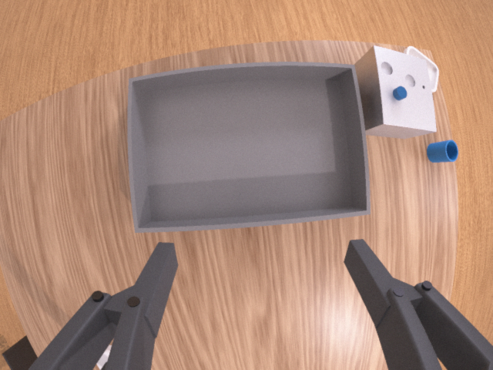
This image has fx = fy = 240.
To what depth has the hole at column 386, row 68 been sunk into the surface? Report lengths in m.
0.004 m
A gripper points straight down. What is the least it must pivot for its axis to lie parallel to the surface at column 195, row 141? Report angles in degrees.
90°
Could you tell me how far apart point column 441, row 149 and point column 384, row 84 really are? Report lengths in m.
0.160 m
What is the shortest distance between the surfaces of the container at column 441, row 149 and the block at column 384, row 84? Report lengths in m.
0.053 m
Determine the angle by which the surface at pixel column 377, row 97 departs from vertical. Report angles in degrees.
1°
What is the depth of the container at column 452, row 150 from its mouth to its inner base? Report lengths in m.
0.044 m
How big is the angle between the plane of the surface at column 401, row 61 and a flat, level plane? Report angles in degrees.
0°
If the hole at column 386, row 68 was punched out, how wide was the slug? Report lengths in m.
0.019 m
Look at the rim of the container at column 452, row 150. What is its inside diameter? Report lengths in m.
0.030 m
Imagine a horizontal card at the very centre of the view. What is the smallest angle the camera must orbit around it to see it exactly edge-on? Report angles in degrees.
88°
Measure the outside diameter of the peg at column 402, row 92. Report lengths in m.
0.016 m
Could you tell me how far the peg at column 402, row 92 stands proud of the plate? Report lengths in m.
0.010 m
